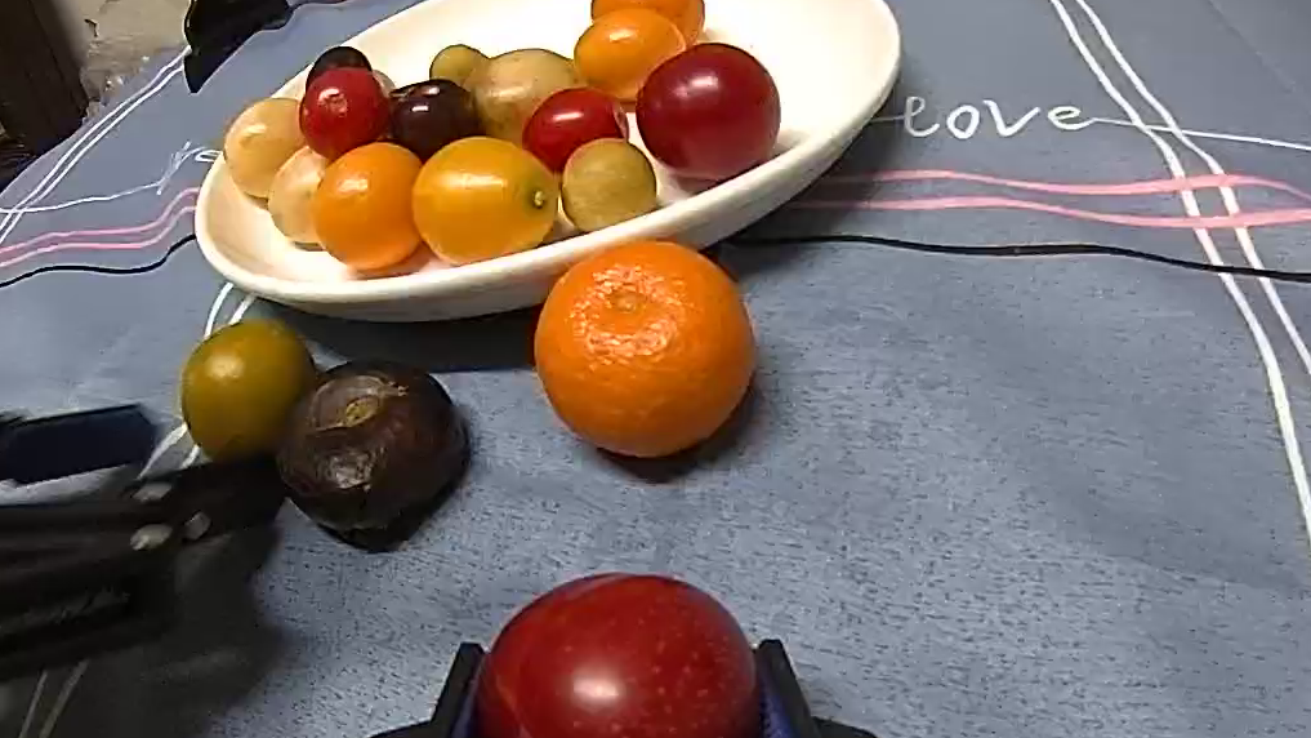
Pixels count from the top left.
Were both items moved onto the same ray from the camera without changing their distances, which would be the occluder, the round orange at (646, 346) or the glossy dark red plum at (618, 690)? -> the glossy dark red plum
With a dark bar growing down from the image's top, would the glossy dark red plum at (618, 690) stay uncovered longer than the round orange at (646, 346)? -> yes
If a laser pointer held at the glossy dark red plum at (618, 690) put its dot on the yellow-green round fruit at (245, 376), in which direction across the image was it shining, left or right? -> left
Which side of the frame, left or right, is free of the yellow-green round fruit at (245, 376)? -> right
